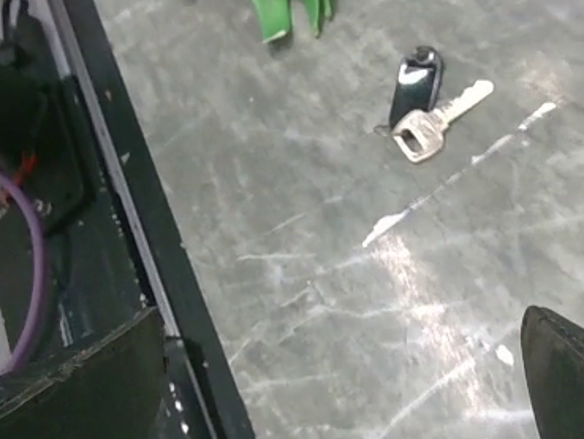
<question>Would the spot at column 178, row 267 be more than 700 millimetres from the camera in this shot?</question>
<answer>No.</answer>
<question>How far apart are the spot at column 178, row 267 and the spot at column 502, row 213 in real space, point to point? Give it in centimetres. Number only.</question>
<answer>19.9</answer>
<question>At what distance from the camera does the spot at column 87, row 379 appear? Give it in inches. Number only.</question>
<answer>4.4</answer>
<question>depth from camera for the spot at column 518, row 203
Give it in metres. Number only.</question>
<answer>0.273</answer>
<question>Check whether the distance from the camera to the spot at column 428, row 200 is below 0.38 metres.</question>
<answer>Yes.</answer>
